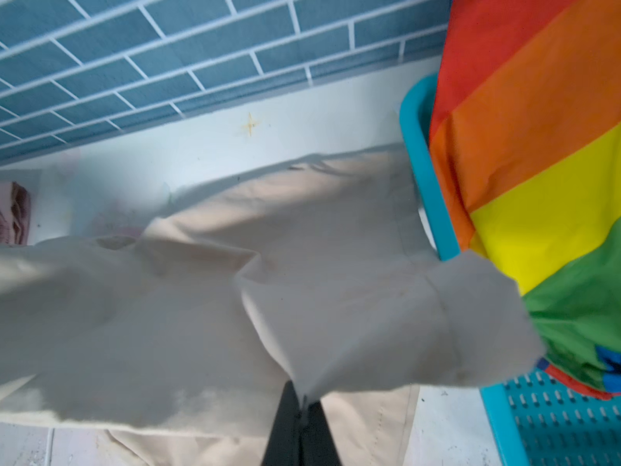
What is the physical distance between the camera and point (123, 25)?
29.7 cm

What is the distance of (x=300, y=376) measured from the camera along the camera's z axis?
0.092 meters

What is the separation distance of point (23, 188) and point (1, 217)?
5.7cm

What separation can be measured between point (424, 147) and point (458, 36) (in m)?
0.068

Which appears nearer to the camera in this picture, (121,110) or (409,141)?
(409,141)

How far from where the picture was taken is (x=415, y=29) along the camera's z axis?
12.85 inches

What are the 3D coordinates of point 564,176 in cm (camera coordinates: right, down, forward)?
(16.3, -3.4, 17.9)

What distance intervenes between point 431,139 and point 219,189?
10.44 inches

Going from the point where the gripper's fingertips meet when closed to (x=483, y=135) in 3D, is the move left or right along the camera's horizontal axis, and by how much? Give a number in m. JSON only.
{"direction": "right", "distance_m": 0.128}

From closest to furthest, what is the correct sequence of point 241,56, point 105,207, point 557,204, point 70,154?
point 557,204 → point 241,56 → point 105,207 → point 70,154

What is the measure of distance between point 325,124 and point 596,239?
27.3cm

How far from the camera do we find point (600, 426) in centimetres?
22.3

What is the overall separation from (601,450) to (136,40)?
59.8 centimetres

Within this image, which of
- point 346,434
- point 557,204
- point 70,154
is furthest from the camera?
point 70,154

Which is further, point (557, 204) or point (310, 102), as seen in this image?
point (310, 102)

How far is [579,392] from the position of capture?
217mm

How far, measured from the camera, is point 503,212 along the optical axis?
0.195 meters

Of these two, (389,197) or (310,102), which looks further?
(310,102)

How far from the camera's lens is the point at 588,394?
0.710ft

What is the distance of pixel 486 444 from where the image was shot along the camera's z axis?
23.8 cm

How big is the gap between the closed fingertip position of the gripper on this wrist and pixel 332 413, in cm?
19.6

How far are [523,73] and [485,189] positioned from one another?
7.0 cm

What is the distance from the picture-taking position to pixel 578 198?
0.179m

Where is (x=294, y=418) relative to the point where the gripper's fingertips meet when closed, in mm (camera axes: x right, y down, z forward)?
(2, -5, -20)

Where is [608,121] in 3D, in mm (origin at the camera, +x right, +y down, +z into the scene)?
(175, -62, 167)

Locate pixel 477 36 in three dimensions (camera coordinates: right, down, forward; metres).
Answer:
(0.108, -0.120, 0.182)

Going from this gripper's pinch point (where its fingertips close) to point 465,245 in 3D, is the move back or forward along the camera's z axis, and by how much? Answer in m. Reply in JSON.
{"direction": "forward", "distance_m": 0.118}
